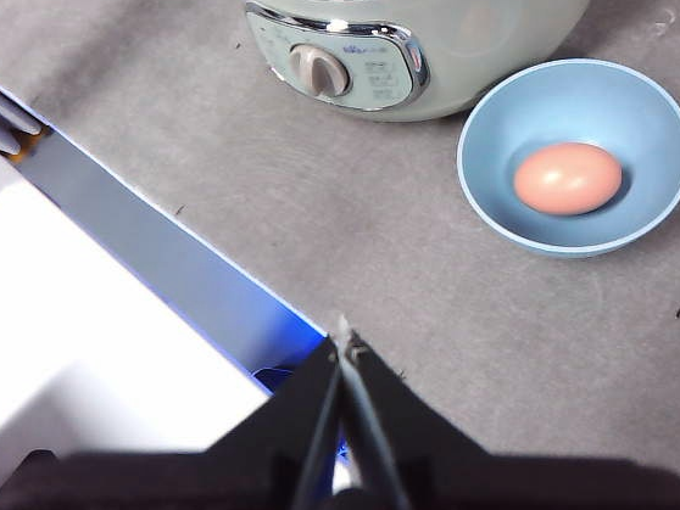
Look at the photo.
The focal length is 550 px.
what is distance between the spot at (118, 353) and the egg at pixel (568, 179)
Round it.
Around 0.33 m.
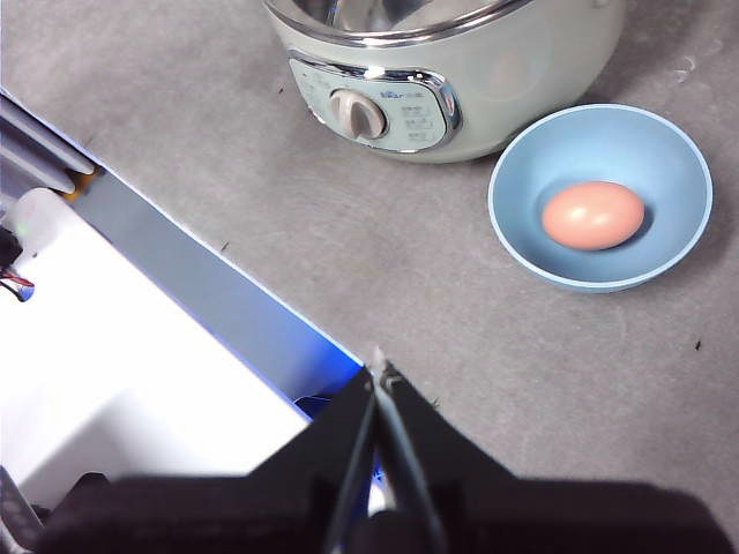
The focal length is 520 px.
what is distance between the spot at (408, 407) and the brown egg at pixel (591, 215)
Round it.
Around 0.26 m.
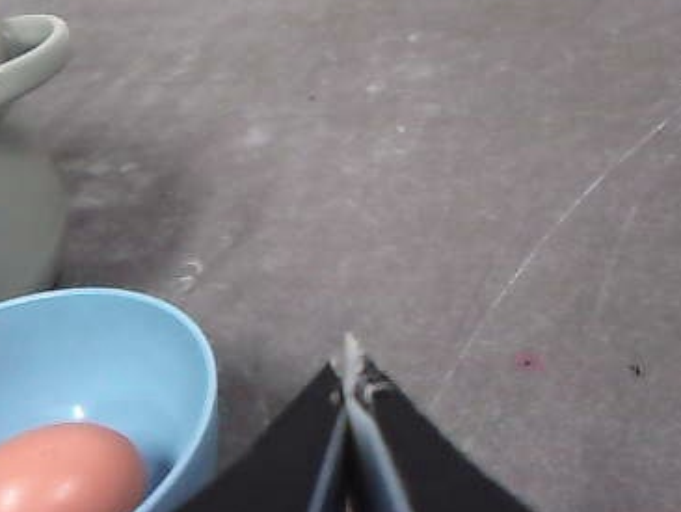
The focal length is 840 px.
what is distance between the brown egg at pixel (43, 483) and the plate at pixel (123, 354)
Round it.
Around 0.05 m.
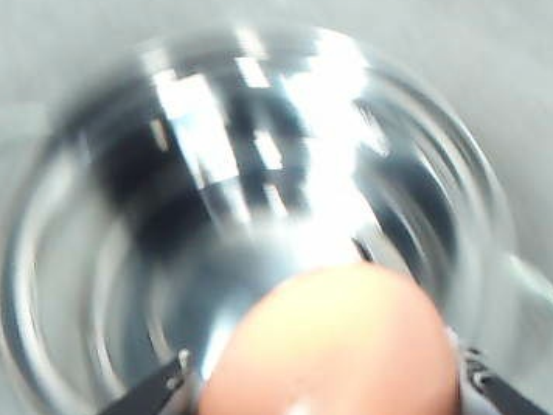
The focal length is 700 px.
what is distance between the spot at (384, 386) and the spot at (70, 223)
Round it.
Around 0.28 m.
